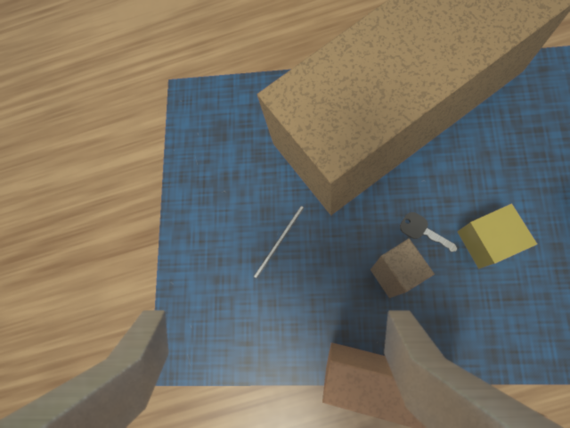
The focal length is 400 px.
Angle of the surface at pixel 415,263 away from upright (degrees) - 90 degrees
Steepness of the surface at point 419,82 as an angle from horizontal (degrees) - 0 degrees
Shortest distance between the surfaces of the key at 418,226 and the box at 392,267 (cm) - 2.0 cm
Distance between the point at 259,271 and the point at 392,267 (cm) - 11.5 cm
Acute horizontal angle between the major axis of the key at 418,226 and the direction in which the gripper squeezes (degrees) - 34 degrees
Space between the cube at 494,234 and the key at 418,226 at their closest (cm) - 0.7 cm
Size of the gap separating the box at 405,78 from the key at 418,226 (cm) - 3.5 cm
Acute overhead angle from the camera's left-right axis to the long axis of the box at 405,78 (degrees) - 36 degrees
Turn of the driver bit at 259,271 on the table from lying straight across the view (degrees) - 56 degrees
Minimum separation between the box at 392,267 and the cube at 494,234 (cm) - 5.0 cm
